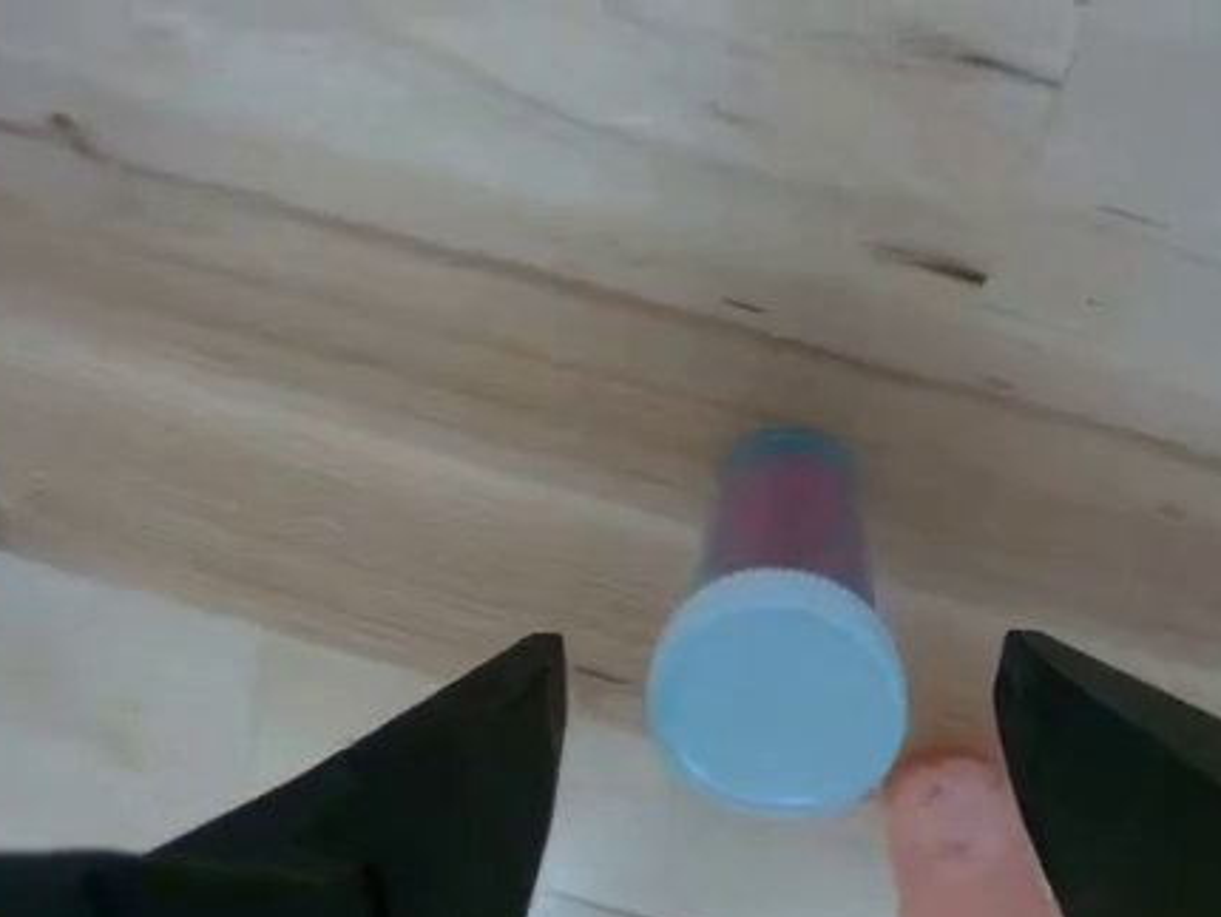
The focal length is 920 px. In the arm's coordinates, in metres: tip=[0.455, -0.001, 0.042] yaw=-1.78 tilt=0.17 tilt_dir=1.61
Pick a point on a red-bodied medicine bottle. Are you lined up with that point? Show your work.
Red-bodied medicine bottle: pixel (776, 631)
Going straight down, the gripper lands at: (768, 670)
Offset right in the picture ≈ 0.002 m
Offset up in the picture ≈ 0.011 m
Picture right, in the arm's axes = (cos(yaw), sin(yaw)) = (cos(-1.78), sin(-1.78)) = (-0.208, -0.978)
Picture up, in the arm's axes = (-sin(yaw), cos(yaw)) = (0.978, -0.208)
Move = offset right × picture right + offset up × picture up = 0.002 × (-0.208, -0.978) + 0.011 × (0.978, -0.208) = (0.010, -0.004) m
New position = tip + move = (0.455, -0.001) + (0.010, -0.004) = (0.465, -0.005) m
Distance to move = √(0.010² + (-0.004)²) = 0.011 m
Lined up (within 0.02 m)? 0.011 < 0.02, so yes
